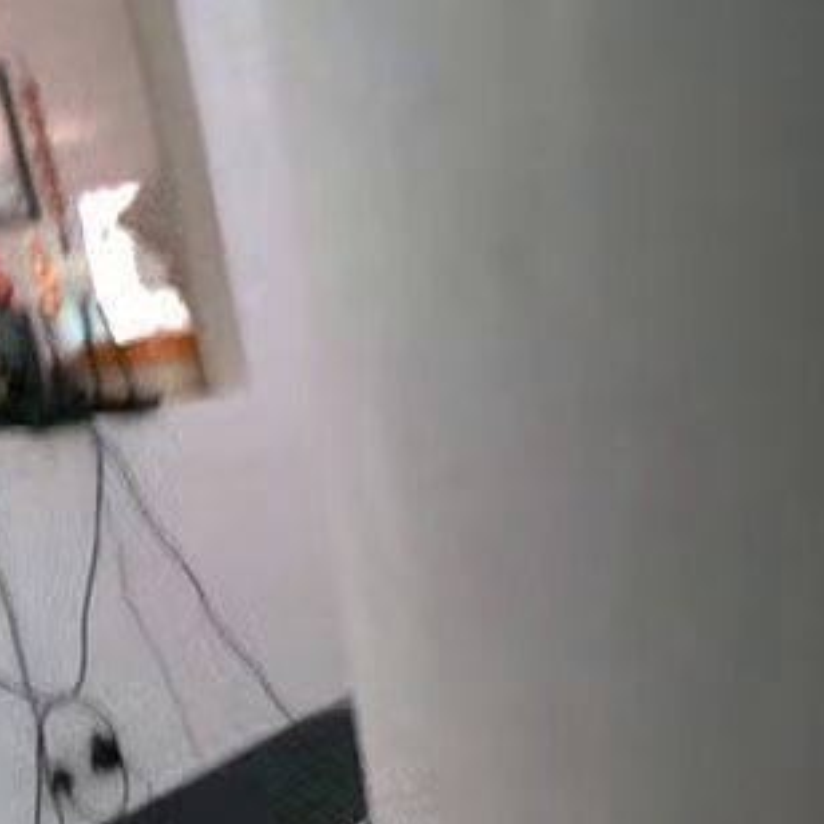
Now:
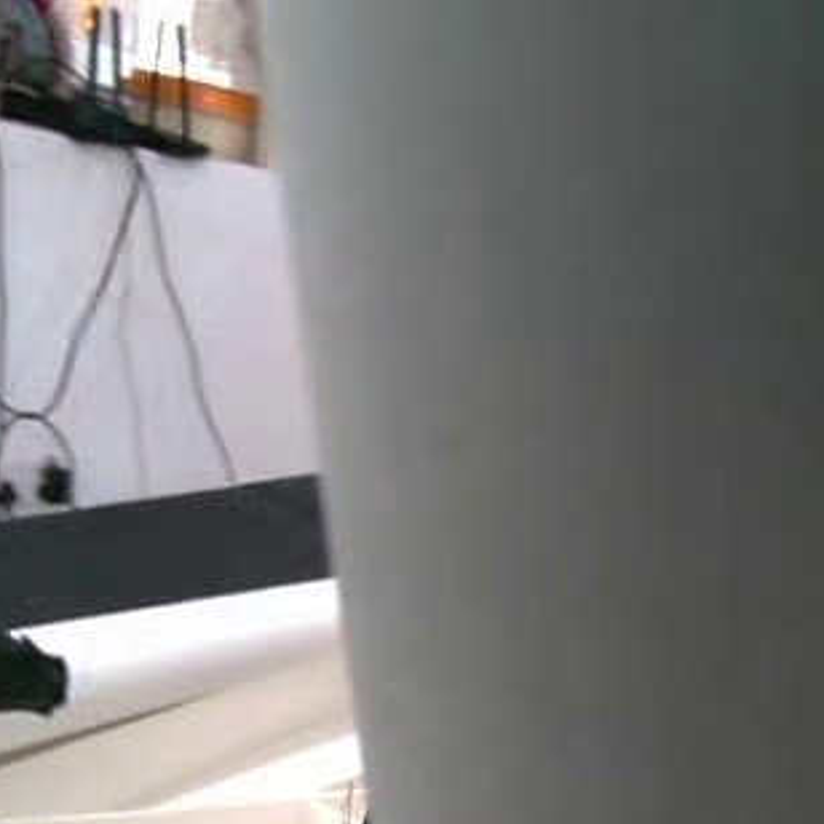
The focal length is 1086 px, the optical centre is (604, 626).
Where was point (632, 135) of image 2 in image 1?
out of view
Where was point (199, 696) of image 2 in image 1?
out of view
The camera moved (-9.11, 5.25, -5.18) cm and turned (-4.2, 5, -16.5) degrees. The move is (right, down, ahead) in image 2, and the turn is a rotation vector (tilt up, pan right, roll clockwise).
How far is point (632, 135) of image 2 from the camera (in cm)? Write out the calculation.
Same point in image 1: out of view, so can't triangulate
Depth ≈ 3.9 cm
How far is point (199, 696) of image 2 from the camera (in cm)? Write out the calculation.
Same point in image 1: out of view, so can't triangulate
Depth ≈ 37.1 cm
